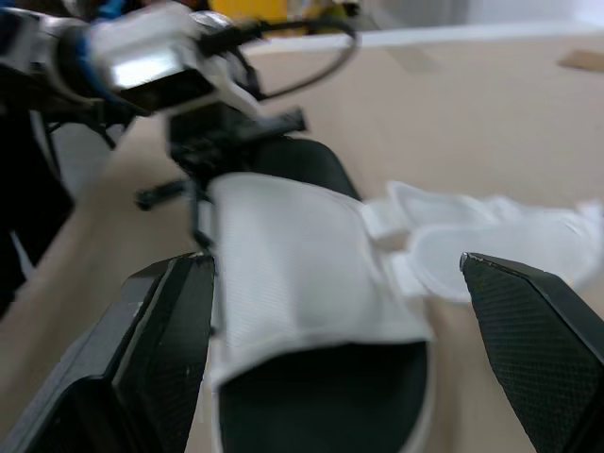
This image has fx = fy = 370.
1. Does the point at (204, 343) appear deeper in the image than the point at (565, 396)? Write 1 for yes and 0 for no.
1
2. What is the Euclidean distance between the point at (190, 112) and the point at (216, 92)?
around 0.8 inches
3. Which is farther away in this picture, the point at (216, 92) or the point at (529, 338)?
the point at (216, 92)
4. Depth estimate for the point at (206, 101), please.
around 7.9 inches
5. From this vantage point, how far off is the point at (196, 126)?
around 8.1 inches
